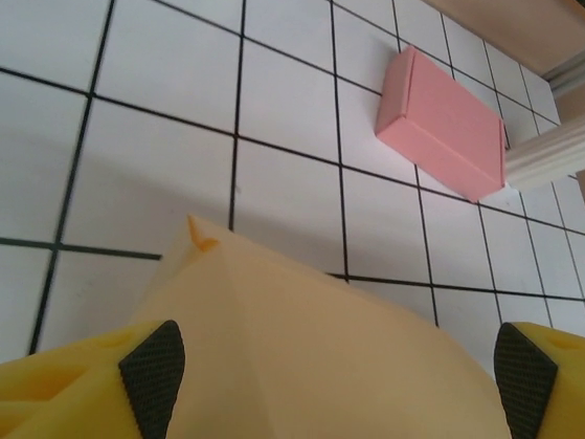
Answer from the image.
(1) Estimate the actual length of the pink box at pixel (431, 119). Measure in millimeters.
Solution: About 161 mm.
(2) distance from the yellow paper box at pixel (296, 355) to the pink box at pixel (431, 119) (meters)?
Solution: About 0.260 m.
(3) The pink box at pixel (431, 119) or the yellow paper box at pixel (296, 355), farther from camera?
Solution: The pink box.
